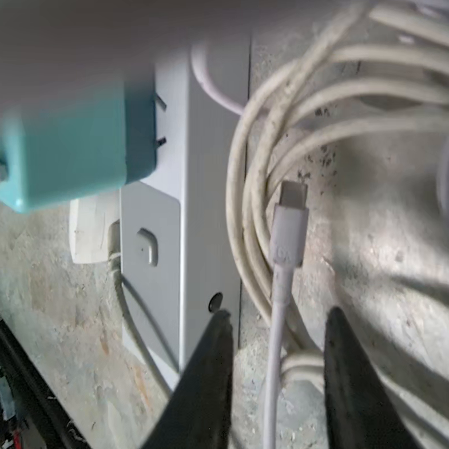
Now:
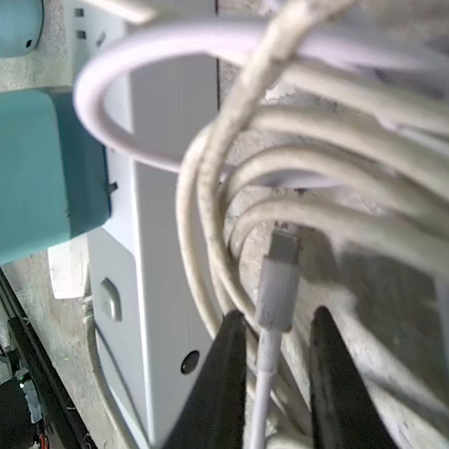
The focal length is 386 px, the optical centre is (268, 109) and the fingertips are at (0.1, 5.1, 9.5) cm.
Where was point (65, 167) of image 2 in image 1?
[126, 119]
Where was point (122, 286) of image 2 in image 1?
[160, 232]
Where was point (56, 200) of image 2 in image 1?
[117, 148]
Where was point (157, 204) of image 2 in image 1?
[207, 150]
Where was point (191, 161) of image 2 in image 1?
[260, 96]
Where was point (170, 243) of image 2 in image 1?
[217, 182]
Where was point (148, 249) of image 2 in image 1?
[195, 190]
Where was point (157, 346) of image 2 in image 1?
[193, 280]
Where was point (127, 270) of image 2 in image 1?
[169, 215]
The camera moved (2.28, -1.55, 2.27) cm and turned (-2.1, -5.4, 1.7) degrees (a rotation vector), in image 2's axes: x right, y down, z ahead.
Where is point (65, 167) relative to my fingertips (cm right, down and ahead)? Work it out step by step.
In image 1: (126, 119)
Lens distortion: small
Corrected for the turn = (126, 119) rotated by (2.1, 5.4, -1.7) degrees = (166, 108)
Shift in x = 166 - 65 = 101 px
Pixels from centre = 166 - 268 = -102 px
Depth = (focal length · move right - pixels from centre · move ahead) / shift = (386 · 2.28 - (-102) · 2.27) / 101 = (880.08 - (-231.54)) / 101 = 1111.62 / 101 = 11.0 cm
Right of the camera = (x - centre x) · depth / focal length = (65 - 268) · 11.0 / 386 = -5.8 cm
Down from the camera = (y - centre y) · depth / focal length = (167 - 109) · 11.0 / 386 = 1.7 cm
Offset = (right, down, depth) - fingertips = (-5.8, 1.7, 11.0) - (0.1, 5.1, 9.5) = (-5.9, -3.4, 1.5) cm
Between the fingers? no
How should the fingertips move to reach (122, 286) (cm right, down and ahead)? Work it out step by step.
In image 1: (160, 232)
Lens distortion: small
Corrected for the turn = (160, 232) rotated by (2.1, 5.4, -1.7) degrees = (203, 217)
Shift in x = 203 - 122 = 81 px
Pixels from centre = 203 - 268 = -65 px
Depth = (focal length · move right - pixels from centre · move ahead) / shift = (386 · 2.28 - (-65) · 2.27) / 81 = (880.08 - (-147.55)) / 81 = 1027.63 / 81 = 12.7 cm
Right of the camera ≈ -4.8 cm
Down from the camera ≈ 5.4 cm
Offset = (right, down, depth) - fingertips = (-4.8, 5.4, 12.7) - (0.1, 5.1, 9.5) = (-4.9, 0.3, 3.2) cm
Between the fingers? no
